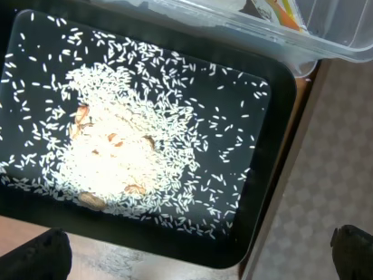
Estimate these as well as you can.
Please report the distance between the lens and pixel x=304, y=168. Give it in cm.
28.9 cm.
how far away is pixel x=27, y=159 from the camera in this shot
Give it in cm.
28.8 cm.
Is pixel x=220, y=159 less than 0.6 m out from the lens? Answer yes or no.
Yes.
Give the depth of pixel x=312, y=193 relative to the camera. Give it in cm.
29.2 cm.
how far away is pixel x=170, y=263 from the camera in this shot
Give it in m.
0.304 m.
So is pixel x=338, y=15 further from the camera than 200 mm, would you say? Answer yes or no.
Yes.
